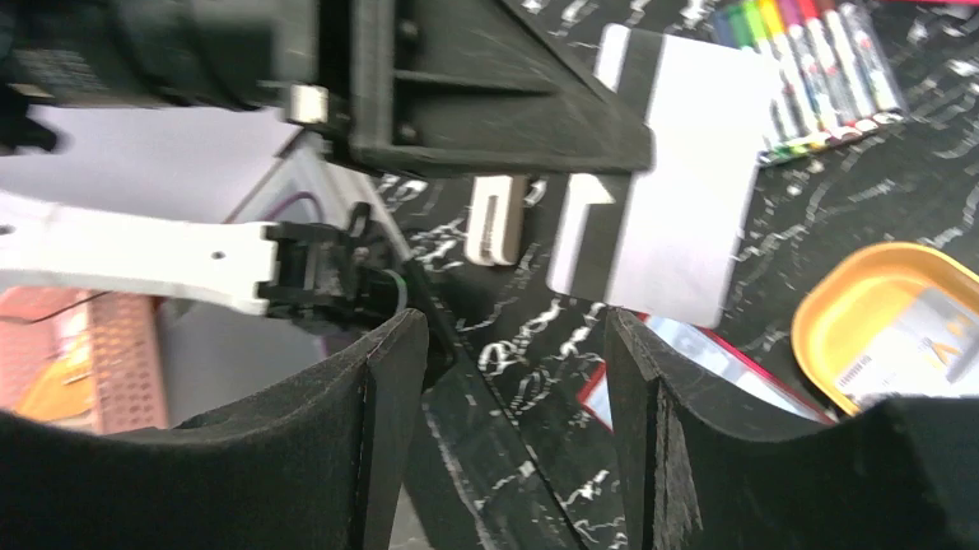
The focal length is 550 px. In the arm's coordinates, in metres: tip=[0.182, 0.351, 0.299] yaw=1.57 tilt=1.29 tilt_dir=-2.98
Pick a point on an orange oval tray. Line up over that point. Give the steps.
Orange oval tray: at (829, 308)
Going straight down, the gripper lands at: (731, 411)
Gap right in the picture ≈ 0.072 m
Gap up in the picture ≈ 0.058 m
Picture right, in the arm's axes = (cos(yaw), sin(yaw)) = (cos(1.57), sin(1.57)) = (0.001, 1.000)
Picture up, in the arm's axes = (-sin(yaw), cos(yaw)) = (-1.000, 0.001)
Move = gap right × picture right + gap up × picture up = 0.072 × (0.001, 1.000) + 0.058 × (-1.000, 0.001) = (-0.058, 0.072) m
Target = tip + move = (0.182, 0.351) + (-0.058, 0.072) = (0.124, 0.423) m
Distance to move = √((-0.058)² + 0.072²) = 0.092 m
Lined up to begin with (within 0.02 m)? 0.092 ≥ 0.02, so no
